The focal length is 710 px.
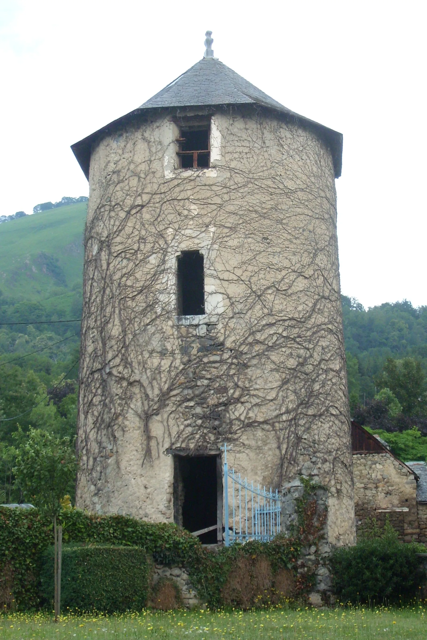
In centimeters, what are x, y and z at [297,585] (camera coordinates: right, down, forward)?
(118, 375, 1006)

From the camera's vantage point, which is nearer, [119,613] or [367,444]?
[119,613]

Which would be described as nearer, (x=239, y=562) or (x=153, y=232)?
(x=239, y=562)

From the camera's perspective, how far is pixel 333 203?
13.9 m

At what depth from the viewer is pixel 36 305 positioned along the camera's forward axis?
259ft

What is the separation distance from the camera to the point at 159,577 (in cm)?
973

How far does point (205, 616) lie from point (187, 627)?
3.82 ft

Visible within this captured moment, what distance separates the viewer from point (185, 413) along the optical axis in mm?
11492

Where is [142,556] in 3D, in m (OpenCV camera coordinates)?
(-0.93, 3.06, 9.24)

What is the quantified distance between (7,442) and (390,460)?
1816 cm

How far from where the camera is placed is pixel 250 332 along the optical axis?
1184 centimetres

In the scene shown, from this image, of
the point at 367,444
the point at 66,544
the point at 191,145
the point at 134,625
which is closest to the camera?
the point at 134,625

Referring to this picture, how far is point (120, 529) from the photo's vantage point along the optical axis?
1004cm

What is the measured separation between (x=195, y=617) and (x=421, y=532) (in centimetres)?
1459

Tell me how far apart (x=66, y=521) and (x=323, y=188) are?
754 cm

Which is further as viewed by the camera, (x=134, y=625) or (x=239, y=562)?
(x=239, y=562)

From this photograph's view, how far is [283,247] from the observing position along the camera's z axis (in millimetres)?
12414

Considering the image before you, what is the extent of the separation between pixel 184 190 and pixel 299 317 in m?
3.01

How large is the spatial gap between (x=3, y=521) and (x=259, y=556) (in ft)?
11.6

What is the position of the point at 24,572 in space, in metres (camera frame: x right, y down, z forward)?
(-2.48, 3.32, 9.36)

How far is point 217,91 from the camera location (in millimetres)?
13227

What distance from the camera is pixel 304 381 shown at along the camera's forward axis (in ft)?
38.9

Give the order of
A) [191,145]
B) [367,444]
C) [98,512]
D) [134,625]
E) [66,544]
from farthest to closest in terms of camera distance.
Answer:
1. [367,444]
2. [191,145]
3. [98,512]
4. [66,544]
5. [134,625]
